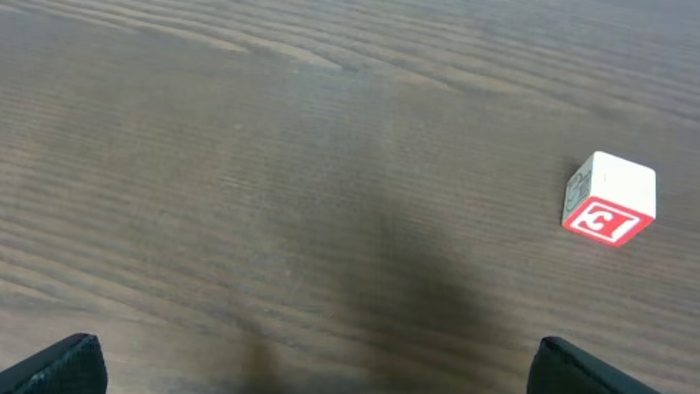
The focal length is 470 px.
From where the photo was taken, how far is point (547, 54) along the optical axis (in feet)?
1.089

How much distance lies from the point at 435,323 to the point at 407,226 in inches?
1.97

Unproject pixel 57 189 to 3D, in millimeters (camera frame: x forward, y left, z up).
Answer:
(222, 147, 4)

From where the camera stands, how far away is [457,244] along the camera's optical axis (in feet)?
0.768

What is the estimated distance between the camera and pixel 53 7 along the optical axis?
0.984 ft

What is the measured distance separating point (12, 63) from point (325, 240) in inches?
8.81

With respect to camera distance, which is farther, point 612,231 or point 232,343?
point 612,231

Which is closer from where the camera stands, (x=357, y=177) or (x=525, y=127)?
(x=357, y=177)

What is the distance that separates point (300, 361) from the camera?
0.192m

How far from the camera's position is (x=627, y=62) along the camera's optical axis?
33.7 cm

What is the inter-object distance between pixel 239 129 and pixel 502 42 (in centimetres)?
19.8

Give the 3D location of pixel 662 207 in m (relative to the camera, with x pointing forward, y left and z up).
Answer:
(0.265, -0.170, -0.006)

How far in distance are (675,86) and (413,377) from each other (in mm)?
278

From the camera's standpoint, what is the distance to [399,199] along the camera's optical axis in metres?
0.245

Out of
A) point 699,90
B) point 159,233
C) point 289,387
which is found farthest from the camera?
point 699,90

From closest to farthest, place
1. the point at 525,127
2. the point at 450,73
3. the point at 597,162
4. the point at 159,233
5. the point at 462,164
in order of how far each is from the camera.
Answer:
the point at 159,233
the point at 597,162
the point at 462,164
the point at 525,127
the point at 450,73

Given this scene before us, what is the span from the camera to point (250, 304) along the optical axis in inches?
7.97

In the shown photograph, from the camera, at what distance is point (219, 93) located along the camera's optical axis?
27.3 centimetres

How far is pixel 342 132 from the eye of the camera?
0.267 m

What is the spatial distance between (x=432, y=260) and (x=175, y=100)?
0.171 m

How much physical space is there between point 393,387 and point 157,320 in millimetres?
103

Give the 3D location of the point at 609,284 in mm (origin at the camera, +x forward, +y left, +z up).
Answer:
(233, -125, -43)

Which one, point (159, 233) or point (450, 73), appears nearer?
point (159, 233)
